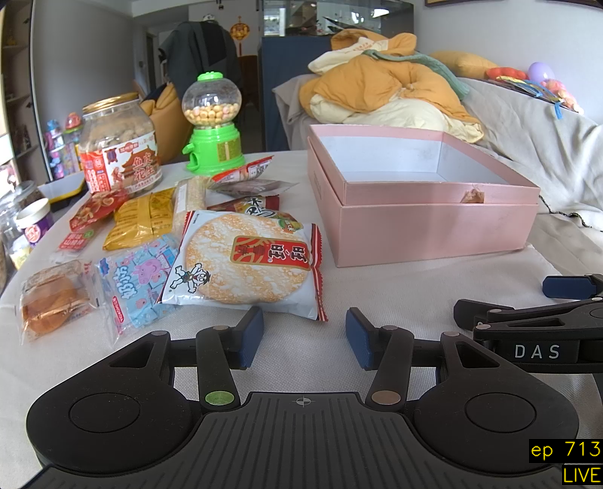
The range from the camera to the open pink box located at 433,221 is one hundred ninety-three millimetres.
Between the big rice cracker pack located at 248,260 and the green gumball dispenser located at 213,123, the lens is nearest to the big rice cracker pack.
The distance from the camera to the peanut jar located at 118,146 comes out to two hundred eighty-two millimetres.
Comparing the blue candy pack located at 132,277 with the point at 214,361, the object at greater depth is the blue candy pack located at 132,277.
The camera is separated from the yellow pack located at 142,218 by two hundred thirty-seven millimetres.
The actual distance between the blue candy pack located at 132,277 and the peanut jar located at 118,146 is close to two hundred fifteen millimetres.
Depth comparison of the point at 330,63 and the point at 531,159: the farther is the point at 330,63.
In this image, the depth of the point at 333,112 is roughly one thousand sixteen millimetres.
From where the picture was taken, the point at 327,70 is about one thousand nineteen millimetres away.
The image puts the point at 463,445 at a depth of forty millimetres.
